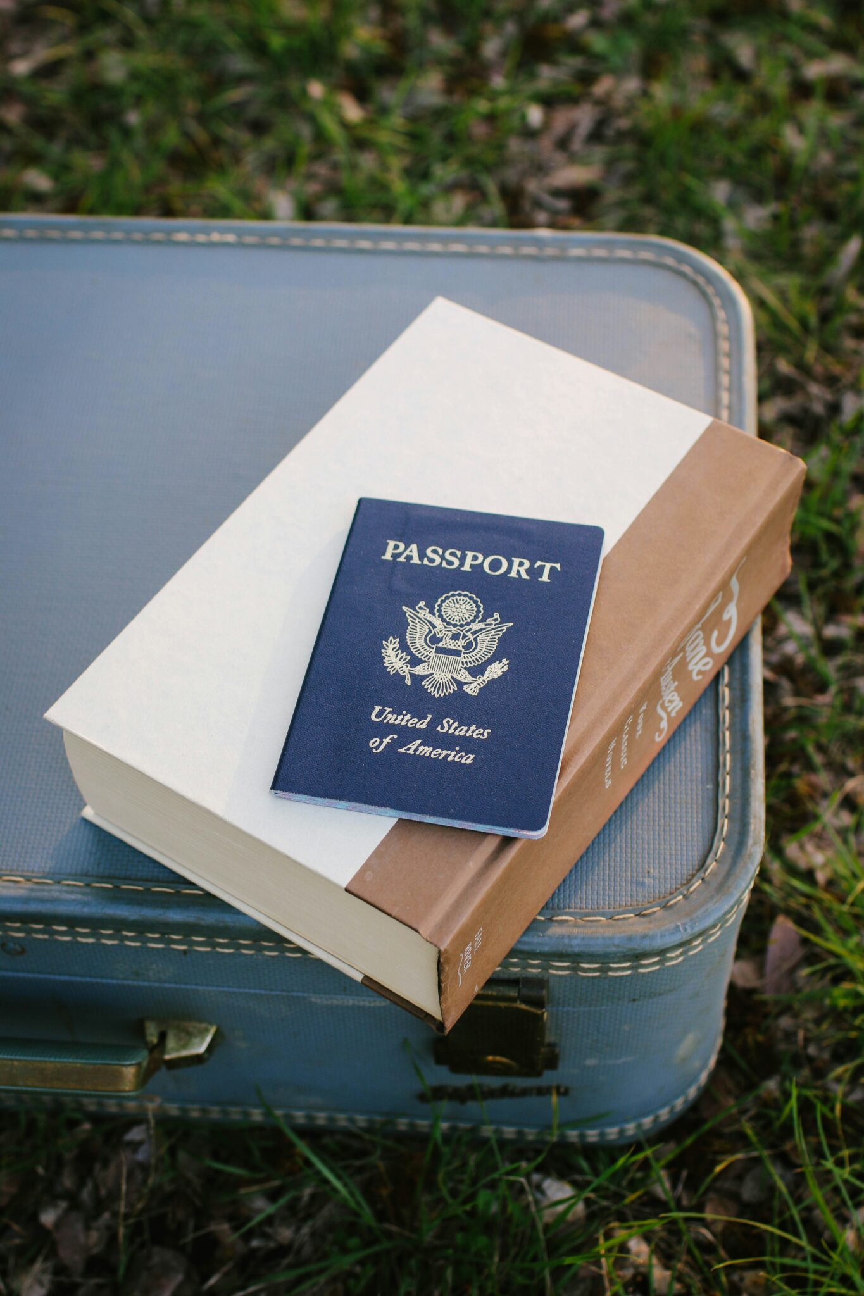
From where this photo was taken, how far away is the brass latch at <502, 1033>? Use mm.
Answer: 619 millimeters
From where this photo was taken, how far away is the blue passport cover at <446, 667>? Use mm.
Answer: 551 millimeters
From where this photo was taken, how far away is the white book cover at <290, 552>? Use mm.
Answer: 593 millimeters
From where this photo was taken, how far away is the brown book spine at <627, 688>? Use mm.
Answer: 558 millimeters
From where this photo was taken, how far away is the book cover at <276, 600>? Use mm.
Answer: 581 millimeters
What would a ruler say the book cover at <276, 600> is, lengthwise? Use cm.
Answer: 24.3 centimeters
